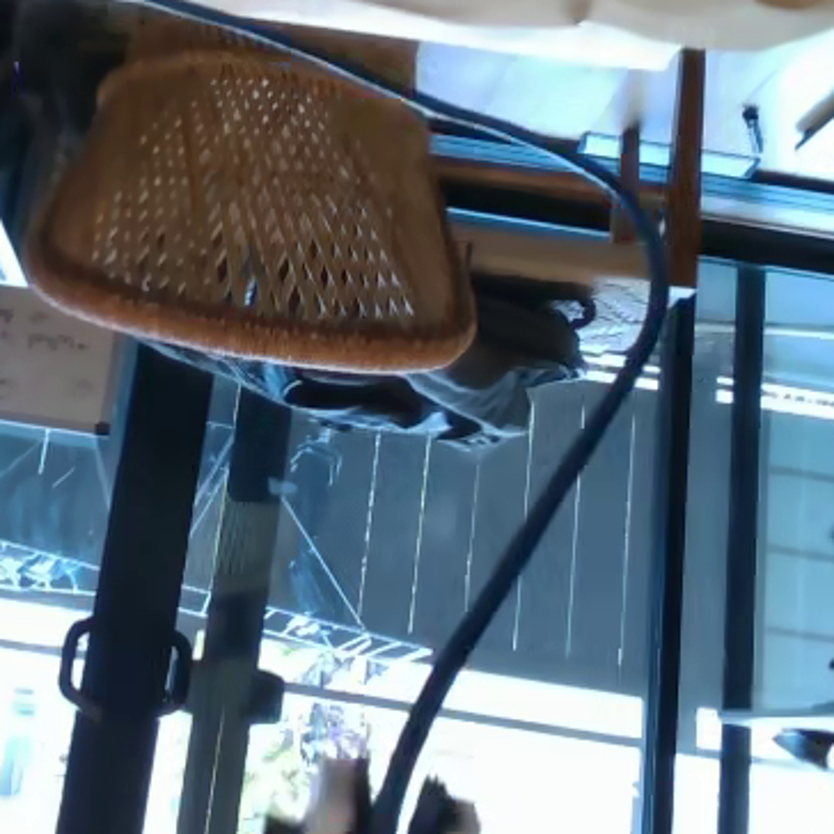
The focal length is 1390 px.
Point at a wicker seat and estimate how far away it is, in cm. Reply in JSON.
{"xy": [253, 216], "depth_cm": 142.5}
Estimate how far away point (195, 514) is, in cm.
248.9
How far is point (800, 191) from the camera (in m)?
2.38
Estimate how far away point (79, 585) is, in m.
2.99
